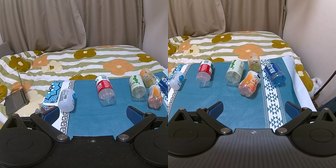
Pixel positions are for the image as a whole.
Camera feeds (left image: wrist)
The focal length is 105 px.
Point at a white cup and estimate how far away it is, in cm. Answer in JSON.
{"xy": [66, 100], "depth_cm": 34.8}
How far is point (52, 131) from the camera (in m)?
0.066
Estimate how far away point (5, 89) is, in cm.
64.2
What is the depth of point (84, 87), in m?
0.479
